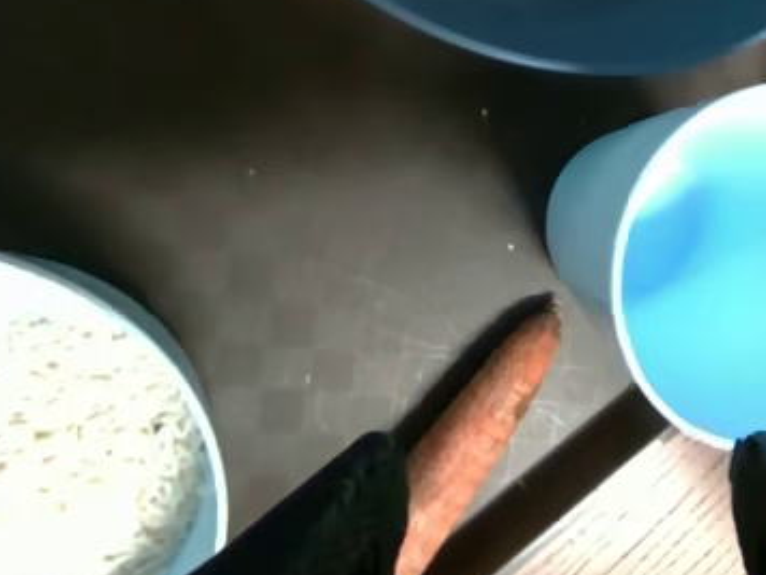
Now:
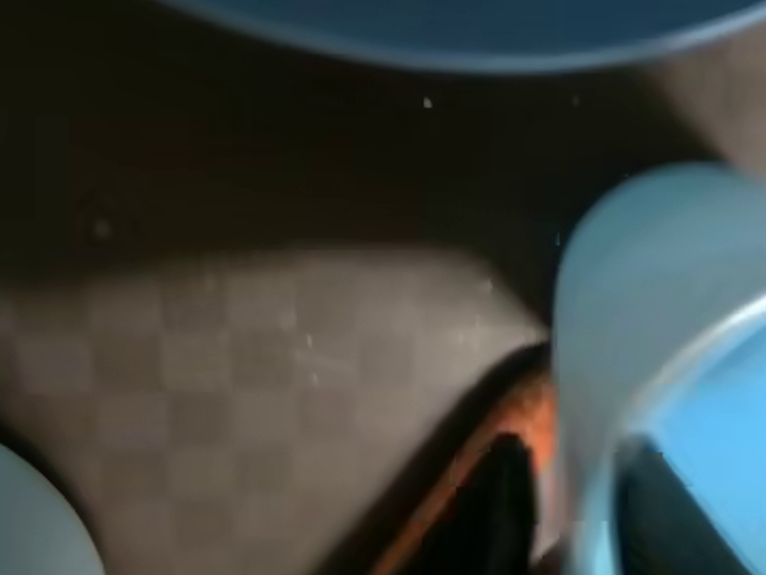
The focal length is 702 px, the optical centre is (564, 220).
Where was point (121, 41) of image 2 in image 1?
[289, 50]
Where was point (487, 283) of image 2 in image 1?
[512, 244]
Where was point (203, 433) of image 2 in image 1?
[294, 339]
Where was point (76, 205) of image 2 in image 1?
[237, 157]
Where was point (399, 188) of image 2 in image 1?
[457, 170]
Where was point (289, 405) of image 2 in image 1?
[359, 324]
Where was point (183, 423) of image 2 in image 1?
[281, 329]
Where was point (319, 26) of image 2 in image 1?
[463, 37]
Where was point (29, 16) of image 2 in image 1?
[233, 27]
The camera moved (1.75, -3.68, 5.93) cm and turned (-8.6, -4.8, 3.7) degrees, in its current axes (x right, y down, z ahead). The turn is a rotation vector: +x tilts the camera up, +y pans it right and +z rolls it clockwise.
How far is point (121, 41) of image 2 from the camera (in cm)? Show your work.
In image 1: (289, 50)
Lens distortion: small
Corrected for the turn = (289, 50) rotated by (8.6, 4.8, -3.7) degrees = (330, -43)
Disparity in x = 330 - 121 = 209 px
Pixels from centre = 330 - 564 = -234 px
Depth = (focal length * move right - pixels from centre * move ahead) / disparity = (702 * 1.75 - (-234) * 5.93) / 209 = (1228.5 - (-1387.62)) / 209 = 2616.12 / 209 = 12.5 cm
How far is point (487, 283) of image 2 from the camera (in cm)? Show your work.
In image 1: (512, 244)
Lens distortion: small
Corrected for the turn = (512, 244) rotated by (8.6, 4.8, -3.7) degrees = (569, 140)
Disparity in y = 140 - 283 = -143 px
Pixels from centre = 140 - 220 = -80 px
Depth = (focal length * move down - pixels from centre * move ahead) / disparity = (702 * (-3.68) - (-80) * 5.93) / (-143) = (-2583.36 - (-474.4)) / (-143) = -2108.96 / (-143) = 14.7 cm
